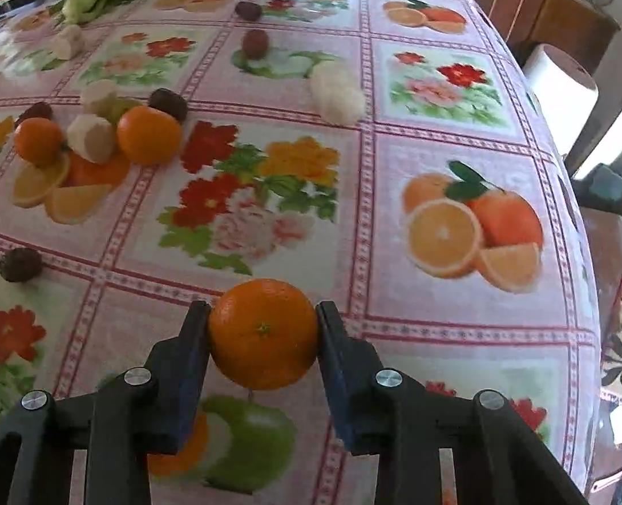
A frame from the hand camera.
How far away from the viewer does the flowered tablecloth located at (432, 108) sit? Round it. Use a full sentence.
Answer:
The flowered tablecloth located at (432, 108) lies at roughly 0.22 m from the camera.
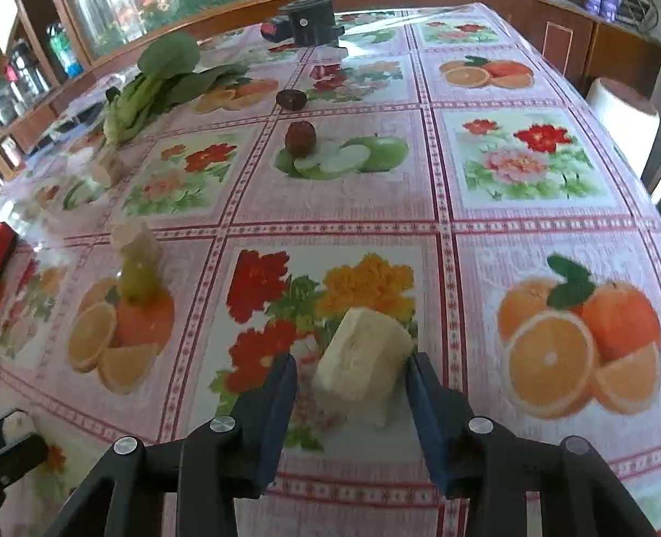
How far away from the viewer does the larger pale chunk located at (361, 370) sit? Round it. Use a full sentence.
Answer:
The larger pale chunk located at (361, 370) lies at roughly 0.11 m from the camera.
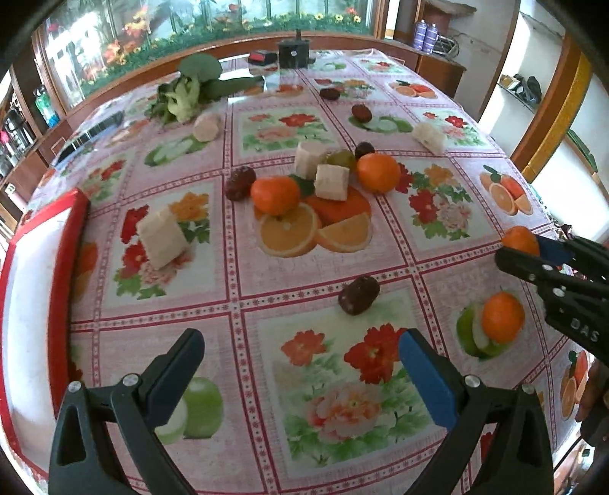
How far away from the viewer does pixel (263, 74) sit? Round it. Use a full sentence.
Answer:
Pixel (263, 74) lies at roughly 0.32 m from the camera.
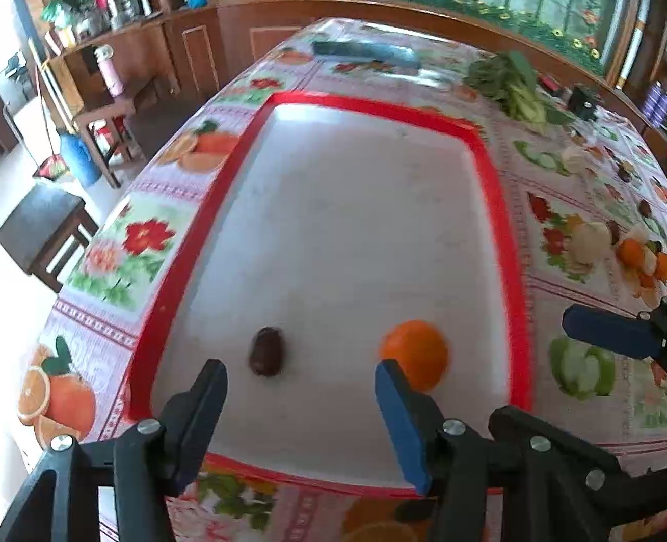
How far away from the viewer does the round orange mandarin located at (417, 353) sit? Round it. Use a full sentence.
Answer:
The round orange mandarin located at (417, 353) lies at roughly 0.14 m from the camera.
